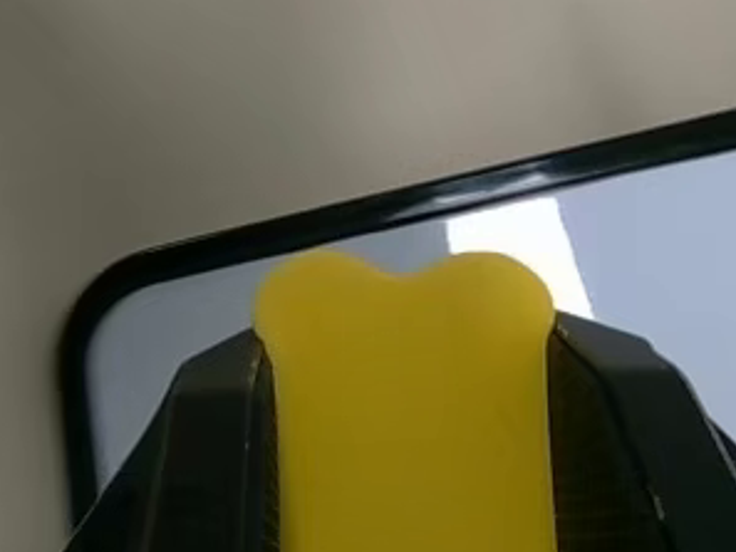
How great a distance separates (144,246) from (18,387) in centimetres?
2.6

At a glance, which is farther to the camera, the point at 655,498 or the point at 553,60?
the point at 553,60

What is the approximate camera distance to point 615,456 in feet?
0.250

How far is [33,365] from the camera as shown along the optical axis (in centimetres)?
11.7

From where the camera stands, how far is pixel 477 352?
88 millimetres

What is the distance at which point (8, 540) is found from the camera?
0.108 m

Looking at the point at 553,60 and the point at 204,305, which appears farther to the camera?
the point at 553,60

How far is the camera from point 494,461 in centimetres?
8.4

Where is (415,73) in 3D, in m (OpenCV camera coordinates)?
(0.008, -0.034, 0.166)

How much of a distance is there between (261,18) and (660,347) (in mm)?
84

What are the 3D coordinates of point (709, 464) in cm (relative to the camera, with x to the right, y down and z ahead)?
(2.5, 1.4, 7.4)

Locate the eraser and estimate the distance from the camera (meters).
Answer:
[412,548], 0.080 meters

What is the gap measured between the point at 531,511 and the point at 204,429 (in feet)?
0.094

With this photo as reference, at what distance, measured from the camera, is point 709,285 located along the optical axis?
4.35 inches

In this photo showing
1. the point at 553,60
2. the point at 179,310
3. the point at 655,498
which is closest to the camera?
the point at 655,498

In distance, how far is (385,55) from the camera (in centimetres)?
16.5

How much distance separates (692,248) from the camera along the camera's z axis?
112 mm
